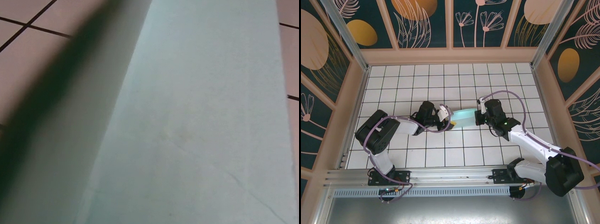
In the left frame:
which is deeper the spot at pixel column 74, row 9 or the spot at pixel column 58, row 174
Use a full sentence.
Between the spot at pixel column 58, row 174 and the spot at pixel column 74, row 9, the one that lies farther from the camera is the spot at pixel column 74, row 9.

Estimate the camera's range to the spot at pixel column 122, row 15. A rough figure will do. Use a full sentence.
The camera depth at the spot at pixel column 122, row 15 is 269 mm.

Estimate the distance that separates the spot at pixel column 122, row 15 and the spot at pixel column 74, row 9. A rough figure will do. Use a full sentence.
The spot at pixel column 122, row 15 and the spot at pixel column 74, row 9 sit about 45 mm from each other.

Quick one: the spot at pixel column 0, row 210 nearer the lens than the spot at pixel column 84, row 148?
Yes.

